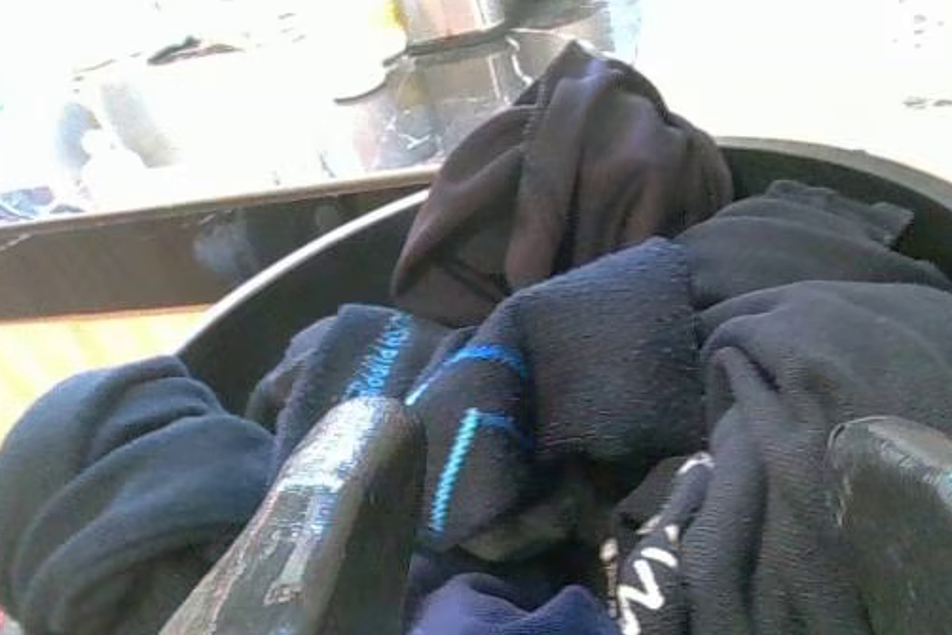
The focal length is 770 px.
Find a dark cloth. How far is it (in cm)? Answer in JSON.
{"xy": [126, 480], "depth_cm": 17.3}
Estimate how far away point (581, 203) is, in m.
0.24
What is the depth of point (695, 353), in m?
0.17
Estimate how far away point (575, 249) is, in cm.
24.4
